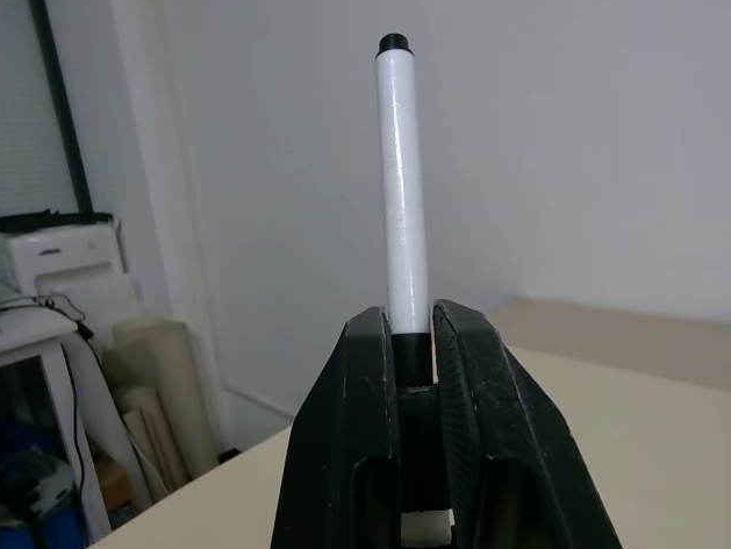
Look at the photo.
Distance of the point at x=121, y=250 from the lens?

1328 mm

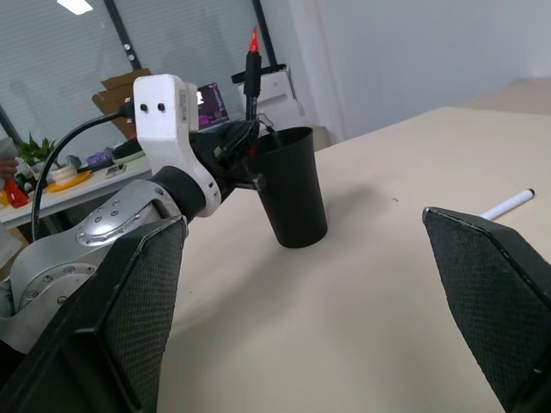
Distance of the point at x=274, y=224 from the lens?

368 mm

